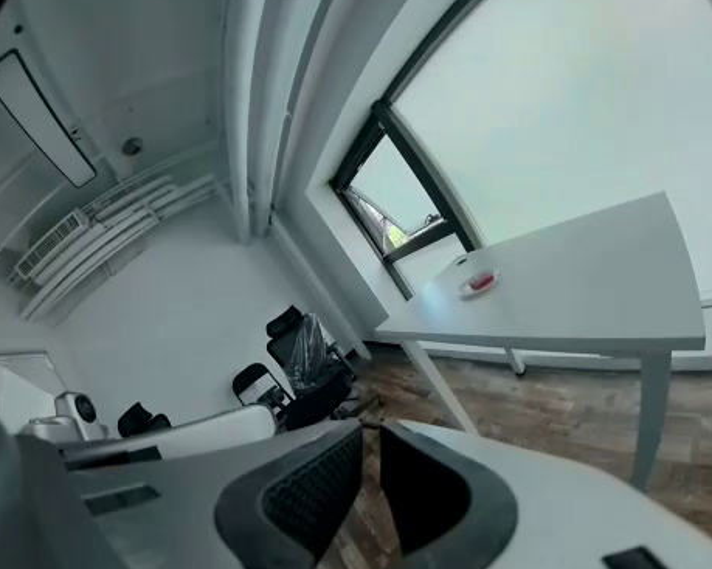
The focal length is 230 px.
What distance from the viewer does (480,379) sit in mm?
1268

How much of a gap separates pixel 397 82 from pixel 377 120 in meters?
0.27

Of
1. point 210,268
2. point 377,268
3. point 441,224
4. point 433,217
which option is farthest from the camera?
point 210,268

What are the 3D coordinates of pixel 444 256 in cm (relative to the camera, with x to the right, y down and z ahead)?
(63.4, -20.6, 161.7)

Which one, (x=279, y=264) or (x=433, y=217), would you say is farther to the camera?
(x=279, y=264)

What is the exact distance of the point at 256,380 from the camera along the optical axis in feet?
7.36

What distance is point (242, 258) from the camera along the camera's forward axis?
2.59 meters

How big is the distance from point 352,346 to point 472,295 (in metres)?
2.17

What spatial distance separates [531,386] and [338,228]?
1.79 metres

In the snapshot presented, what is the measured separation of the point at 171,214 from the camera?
2140mm

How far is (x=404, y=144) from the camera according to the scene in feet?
4.16

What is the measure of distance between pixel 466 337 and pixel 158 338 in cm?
294.3

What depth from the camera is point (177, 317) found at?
2226 millimetres

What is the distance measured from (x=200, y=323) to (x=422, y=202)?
252.0 centimetres

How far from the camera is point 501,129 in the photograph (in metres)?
0.88

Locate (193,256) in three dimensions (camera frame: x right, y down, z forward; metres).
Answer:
(-1.855, -0.336, 2.389)

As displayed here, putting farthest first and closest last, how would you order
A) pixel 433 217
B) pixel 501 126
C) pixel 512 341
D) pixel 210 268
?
pixel 210 268 → pixel 433 217 → pixel 501 126 → pixel 512 341

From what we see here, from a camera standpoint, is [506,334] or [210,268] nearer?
[506,334]

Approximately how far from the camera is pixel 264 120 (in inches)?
44.45

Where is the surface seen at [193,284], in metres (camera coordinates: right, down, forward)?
(-1.821, -0.019, 2.346)

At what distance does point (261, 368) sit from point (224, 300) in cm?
87.1

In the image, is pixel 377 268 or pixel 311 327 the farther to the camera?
pixel 377 268

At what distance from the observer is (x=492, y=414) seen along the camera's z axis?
38.37 inches
